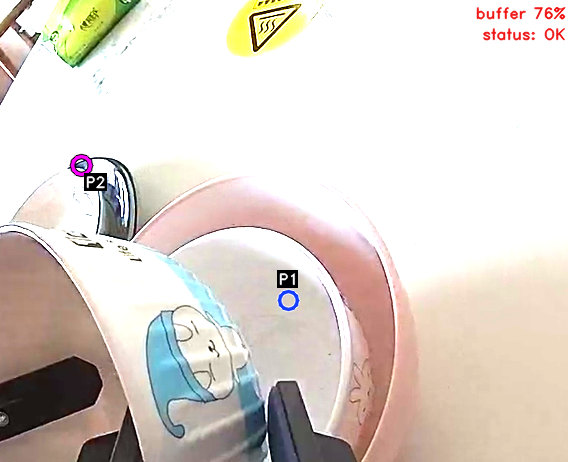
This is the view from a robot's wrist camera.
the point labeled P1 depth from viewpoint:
6.9 inches
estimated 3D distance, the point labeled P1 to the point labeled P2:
10.9 inches
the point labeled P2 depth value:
15.1 inches
